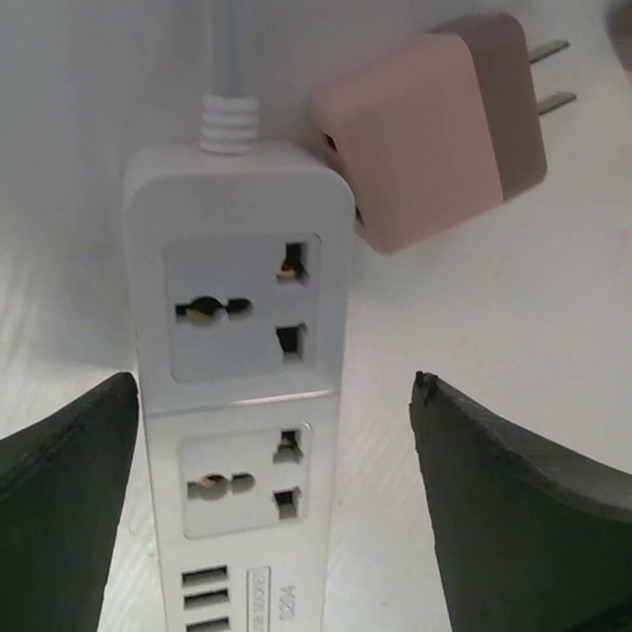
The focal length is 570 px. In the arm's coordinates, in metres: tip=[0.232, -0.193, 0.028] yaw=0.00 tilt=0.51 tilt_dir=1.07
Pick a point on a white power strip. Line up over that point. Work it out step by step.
White power strip: pixel (240, 223)
Spot straight below the gripper: (273, 385)
Offset right in the picture ≈ -0.010 m
Offset up in the picture ≈ 0.048 m
Picture right, in the arm's axes = (cos(yaw), sin(yaw)) = (cos(0.00), sin(0.00)) = (1.000, 0.000)
Picture up, in the arm's axes = (-sin(yaw), cos(yaw)) = (0.000, 1.000)
Move = offset right × picture right + offset up × picture up = -0.010 × (1.000, 0.000) + 0.048 × (0.000, 1.000) = (-0.010, 0.048) m
Goal = tip + move = (0.232, -0.193) + (-0.010, 0.048) = (0.222, -0.145) m
Distance to move = √((-0.010)² + 0.048²) = 0.049 m
Already lined up (within 0.02 m)? 0.049 ≥ 0.02, so no
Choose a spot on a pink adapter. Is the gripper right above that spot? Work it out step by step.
Pink adapter: pixel (425, 119)
Spot straight below the gripper: (273, 385)
Offset right in the picture ≈ 0.032 m
Offset up in the picture ≈ 0.067 m
Picture right, in the arm's axes = (cos(yaw), sin(yaw)) = (cos(0.00), sin(0.00)) = (1.000, 0.000)
Picture up, in the arm's axes = (-sin(yaw), cos(yaw)) = (0.000, 1.000)
Move = offset right × picture right + offset up × picture up = 0.032 × (1.000, 0.000) + 0.067 × (0.000, 1.000) = (0.032, 0.067) m
Goal = tip + move = (0.232, -0.193) + (0.032, 0.067) = (0.264, -0.126) m
Distance to move = √(0.032² + 0.067²) = 0.074 m
Lined up (within 0.02 m)? 0.074 ≥ 0.02, so no
